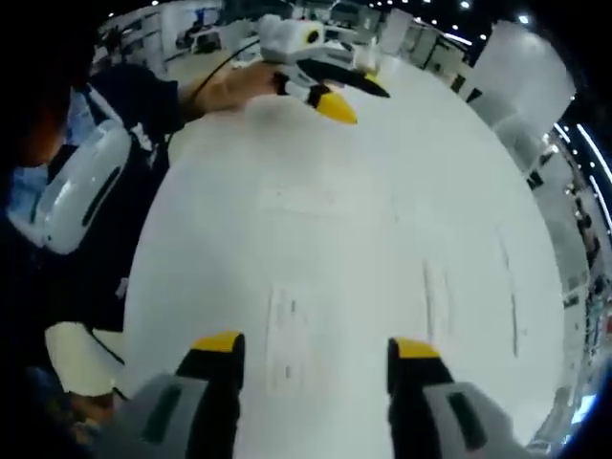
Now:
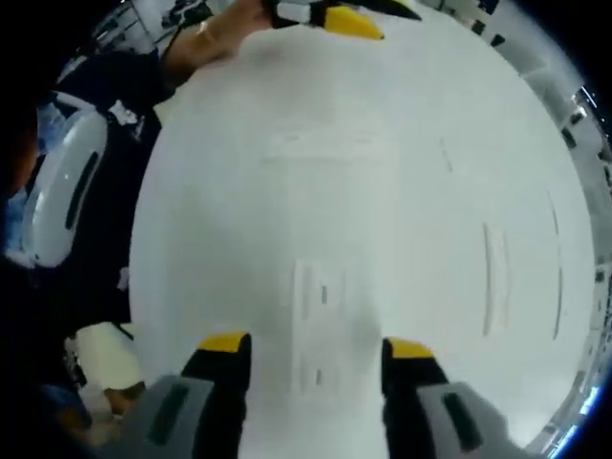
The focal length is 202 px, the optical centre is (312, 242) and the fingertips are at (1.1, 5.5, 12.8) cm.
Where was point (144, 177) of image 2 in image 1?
[153, 202]
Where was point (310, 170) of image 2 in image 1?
[291, 218]
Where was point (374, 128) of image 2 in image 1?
[344, 191]
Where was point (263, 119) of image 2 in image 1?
[259, 172]
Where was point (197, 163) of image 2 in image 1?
[203, 199]
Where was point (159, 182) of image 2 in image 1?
[166, 207]
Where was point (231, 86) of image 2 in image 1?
[237, 137]
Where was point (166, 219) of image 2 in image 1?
[171, 240]
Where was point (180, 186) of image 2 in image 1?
[186, 215]
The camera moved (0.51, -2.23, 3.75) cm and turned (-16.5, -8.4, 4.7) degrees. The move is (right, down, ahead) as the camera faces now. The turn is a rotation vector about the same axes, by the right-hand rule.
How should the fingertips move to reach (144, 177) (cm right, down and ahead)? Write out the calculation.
Same point in image 1: (153, 202)
Lens distortion: too large to triangulate
Depth: about 14.3 cm
Right of the camera: about -17.0 cm
Down from the camera: about -6.6 cm
From the fingertips = (right, down, depth) - fingertips = (-17.0, -6.6, 14.3) - (1.1, 5.5, 12.8) = (-18.1, -12.1, 1.5) cm
Between the fingers? no
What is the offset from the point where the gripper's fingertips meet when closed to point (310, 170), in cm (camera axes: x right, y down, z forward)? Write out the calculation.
Same point in image 1: (291, 218)
Lens distortion: too large to triangulate
Depth: about 13.4 cm
Right of the camera: about -0.1 cm
Down from the camera: about -5.0 cm
From the fingertips = (right, down, depth) - fingertips = (-0.1, -5.0, 13.4) - (1.1, 5.5, 12.8) = (-1.2, -10.5, 0.6) cm
Between the fingers? no
